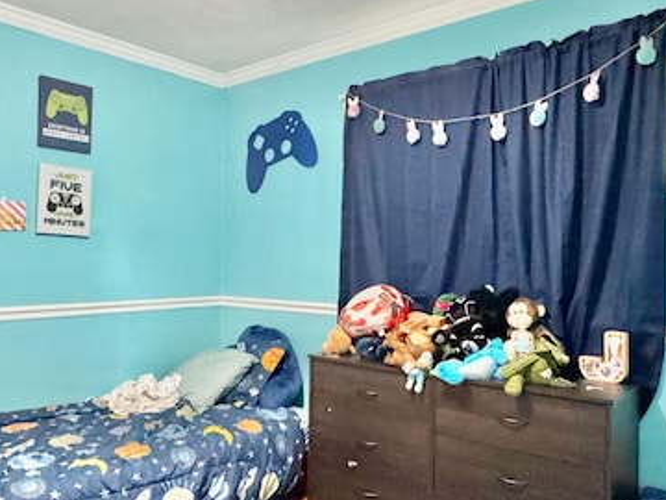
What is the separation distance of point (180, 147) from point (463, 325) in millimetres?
2154

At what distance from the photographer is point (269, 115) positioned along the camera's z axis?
359cm

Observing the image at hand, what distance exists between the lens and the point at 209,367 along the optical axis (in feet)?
10.2

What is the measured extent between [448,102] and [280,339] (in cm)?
162

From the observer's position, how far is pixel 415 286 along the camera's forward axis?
2820mm

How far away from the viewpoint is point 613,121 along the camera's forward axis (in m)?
2.24

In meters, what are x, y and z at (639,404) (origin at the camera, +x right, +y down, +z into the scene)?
(1.16, 0.59, 2.17)

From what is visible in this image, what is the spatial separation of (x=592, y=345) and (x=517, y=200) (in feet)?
2.19

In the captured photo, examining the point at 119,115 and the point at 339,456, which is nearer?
the point at 339,456

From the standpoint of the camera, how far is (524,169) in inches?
98.0

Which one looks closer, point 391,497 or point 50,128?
point 391,497

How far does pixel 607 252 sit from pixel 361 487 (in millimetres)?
1430

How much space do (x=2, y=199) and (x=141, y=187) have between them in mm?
770

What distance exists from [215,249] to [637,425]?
2618mm

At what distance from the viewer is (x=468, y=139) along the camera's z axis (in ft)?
8.72

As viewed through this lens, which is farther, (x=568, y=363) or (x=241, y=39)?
(x=241, y=39)

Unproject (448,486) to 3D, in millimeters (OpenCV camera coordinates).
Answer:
(454, 931, 2230)

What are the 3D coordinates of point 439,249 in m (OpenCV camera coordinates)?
(0.51, 0.00, 2.74)

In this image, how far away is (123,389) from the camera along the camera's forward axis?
2.91 m

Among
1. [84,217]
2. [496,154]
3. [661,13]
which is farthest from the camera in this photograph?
[84,217]

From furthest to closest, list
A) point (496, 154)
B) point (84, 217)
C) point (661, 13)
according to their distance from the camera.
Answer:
1. point (84, 217)
2. point (496, 154)
3. point (661, 13)

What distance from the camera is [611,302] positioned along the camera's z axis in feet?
7.32

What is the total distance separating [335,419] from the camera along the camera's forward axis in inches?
103
